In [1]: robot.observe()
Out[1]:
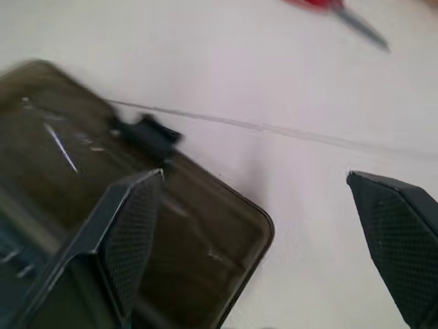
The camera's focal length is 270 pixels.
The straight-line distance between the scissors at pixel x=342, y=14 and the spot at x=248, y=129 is 239 mm.
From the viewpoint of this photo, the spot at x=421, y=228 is 62 mm away.
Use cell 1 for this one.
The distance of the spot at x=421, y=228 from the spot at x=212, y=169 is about 133 mm.
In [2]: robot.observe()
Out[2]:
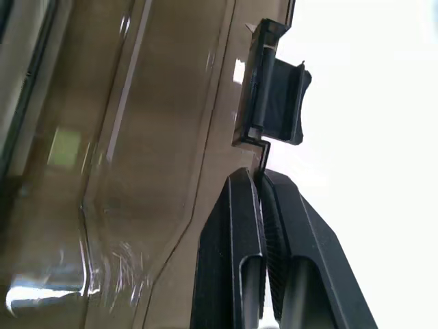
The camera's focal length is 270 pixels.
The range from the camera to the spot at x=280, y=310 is 63 mm.
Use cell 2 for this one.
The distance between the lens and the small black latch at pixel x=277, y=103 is 94 mm.
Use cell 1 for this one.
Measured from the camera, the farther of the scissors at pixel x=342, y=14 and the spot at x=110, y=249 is the scissors at pixel x=342, y=14.
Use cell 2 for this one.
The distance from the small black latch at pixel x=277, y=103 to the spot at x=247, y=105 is 11 mm.
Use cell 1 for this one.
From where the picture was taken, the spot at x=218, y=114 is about 216 mm away.
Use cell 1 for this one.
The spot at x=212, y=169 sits 185 mm from the camera.
